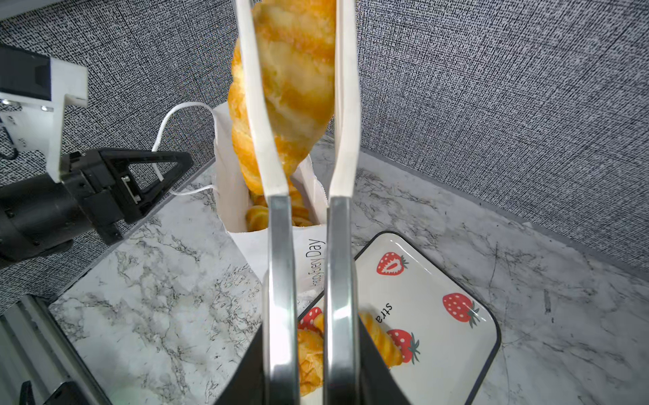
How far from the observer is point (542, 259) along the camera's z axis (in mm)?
485

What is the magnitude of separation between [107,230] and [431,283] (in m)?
0.51

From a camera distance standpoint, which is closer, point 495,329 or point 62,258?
point 495,329

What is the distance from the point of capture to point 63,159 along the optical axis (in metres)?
0.20

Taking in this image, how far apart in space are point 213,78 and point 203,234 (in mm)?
405

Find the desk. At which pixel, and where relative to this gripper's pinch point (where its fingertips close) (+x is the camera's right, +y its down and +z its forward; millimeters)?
(158, 280), offset (-343, 117, 390)

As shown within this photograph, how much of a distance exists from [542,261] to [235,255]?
0.66 meters

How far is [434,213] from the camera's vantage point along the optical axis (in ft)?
1.82

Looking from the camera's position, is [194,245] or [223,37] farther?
[223,37]

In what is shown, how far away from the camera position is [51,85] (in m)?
0.17

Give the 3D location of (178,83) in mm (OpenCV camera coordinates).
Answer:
(-341, -261, 564)

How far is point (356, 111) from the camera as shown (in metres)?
0.08

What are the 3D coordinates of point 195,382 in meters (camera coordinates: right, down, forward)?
(-0.206, 0.296, 0.387)

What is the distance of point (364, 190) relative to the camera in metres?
0.60

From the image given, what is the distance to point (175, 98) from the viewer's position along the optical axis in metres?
0.57

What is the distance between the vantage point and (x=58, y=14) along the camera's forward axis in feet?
1.19

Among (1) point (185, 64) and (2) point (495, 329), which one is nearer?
(2) point (495, 329)

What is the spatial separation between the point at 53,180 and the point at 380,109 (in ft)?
1.92
